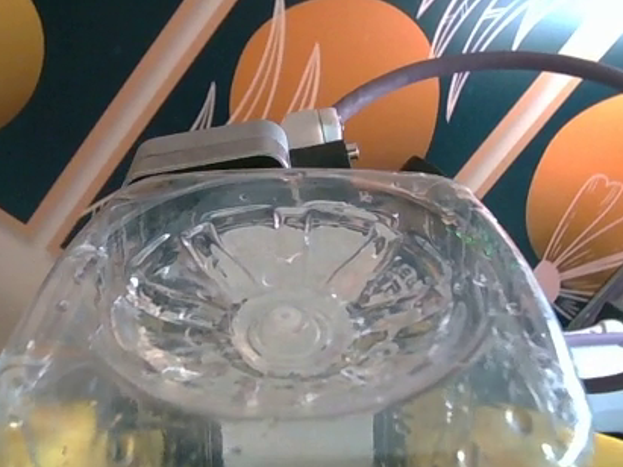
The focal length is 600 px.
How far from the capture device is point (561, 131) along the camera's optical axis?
0.694m

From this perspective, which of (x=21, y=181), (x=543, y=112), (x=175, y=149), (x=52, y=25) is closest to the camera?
(x=175, y=149)

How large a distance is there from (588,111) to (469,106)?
14.3 centimetres

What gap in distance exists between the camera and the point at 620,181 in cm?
72.6

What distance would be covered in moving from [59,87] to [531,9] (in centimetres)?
50.3

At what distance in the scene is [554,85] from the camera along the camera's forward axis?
2.216ft

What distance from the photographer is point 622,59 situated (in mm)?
678

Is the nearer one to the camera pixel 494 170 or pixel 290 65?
pixel 290 65

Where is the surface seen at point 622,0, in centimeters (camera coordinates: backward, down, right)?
(-66.0, -25.3, 33.7)

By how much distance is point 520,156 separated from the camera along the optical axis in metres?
0.696

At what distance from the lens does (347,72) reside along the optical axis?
24.92 inches

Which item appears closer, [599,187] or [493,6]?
[493,6]

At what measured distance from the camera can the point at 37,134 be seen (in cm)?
60.3

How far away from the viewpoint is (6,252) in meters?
0.631

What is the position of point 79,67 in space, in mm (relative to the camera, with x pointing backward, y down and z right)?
(-590, -169, -236)

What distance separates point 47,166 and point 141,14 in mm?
186

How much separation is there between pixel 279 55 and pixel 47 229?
1.021 ft

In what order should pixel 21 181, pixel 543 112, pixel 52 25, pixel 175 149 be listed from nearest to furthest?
1. pixel 175 149
2. pixel 52 25
3. pixel 21 181
4. pixel 543 112

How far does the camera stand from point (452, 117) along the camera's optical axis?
0.667 metres

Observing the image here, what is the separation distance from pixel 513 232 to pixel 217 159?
0.636 meters

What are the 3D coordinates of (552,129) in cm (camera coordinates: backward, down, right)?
(-69.1, -11.8, 27.2)

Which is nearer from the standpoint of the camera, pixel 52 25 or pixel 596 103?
pixel 52 25

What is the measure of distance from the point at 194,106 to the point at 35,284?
0.265 metres
